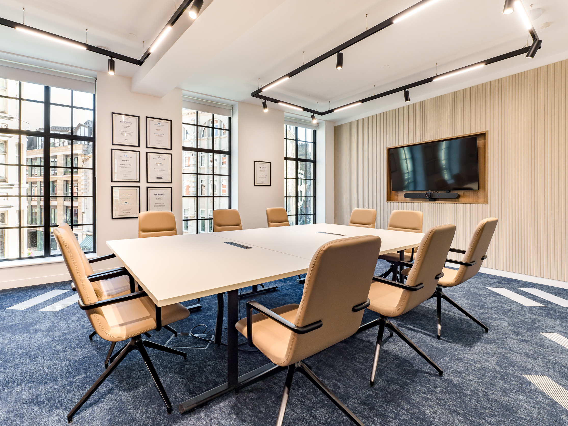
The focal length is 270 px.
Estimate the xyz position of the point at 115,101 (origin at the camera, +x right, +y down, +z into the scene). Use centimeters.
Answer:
(-282, -186, 440)

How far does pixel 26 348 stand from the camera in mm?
2164

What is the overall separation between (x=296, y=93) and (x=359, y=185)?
9.32 feet

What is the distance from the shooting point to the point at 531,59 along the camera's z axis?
14.1 ft

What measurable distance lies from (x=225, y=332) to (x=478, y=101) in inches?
221

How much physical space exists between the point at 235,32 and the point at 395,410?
3646 mm

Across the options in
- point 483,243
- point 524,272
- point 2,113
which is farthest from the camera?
point 524,272

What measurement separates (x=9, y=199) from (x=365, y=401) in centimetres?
534

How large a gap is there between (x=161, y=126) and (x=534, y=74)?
242 inches

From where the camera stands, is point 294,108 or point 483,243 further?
point 294,108

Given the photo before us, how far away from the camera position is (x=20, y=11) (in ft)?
9.30

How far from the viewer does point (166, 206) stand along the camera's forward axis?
4.96m

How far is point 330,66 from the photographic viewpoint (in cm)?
438

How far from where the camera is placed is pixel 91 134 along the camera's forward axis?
447 cm

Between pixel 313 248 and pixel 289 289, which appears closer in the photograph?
pixel 313 248

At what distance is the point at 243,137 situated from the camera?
19.6 ft

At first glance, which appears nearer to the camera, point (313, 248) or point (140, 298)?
point (140, 298)

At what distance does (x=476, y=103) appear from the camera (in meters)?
5.03

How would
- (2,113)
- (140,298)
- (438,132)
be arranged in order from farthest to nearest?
(438,132), (2,113), (140,298)

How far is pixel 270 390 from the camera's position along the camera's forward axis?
1.77 m

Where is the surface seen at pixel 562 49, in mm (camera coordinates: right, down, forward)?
(3906, -2297, 4045)

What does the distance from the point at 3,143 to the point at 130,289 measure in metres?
3.83

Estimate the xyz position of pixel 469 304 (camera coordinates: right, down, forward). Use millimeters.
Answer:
(2230, 1101, 3411)
